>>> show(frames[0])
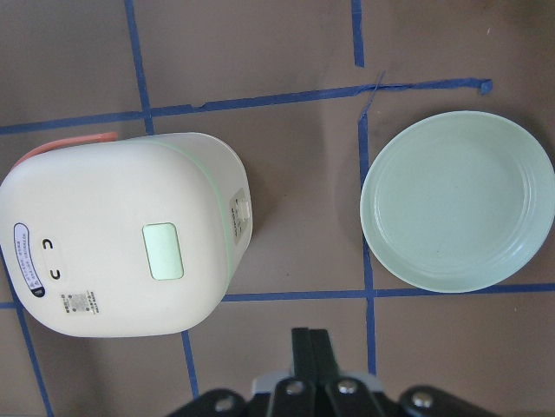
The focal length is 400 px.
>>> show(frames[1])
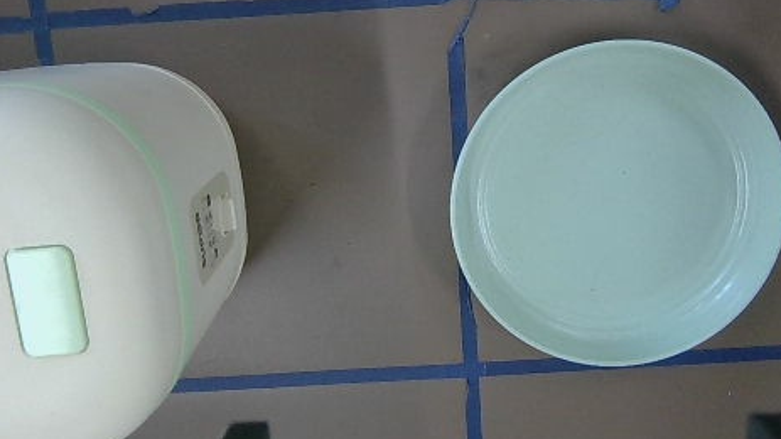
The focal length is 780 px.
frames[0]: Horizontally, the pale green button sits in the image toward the left.
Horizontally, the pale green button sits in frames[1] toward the left.
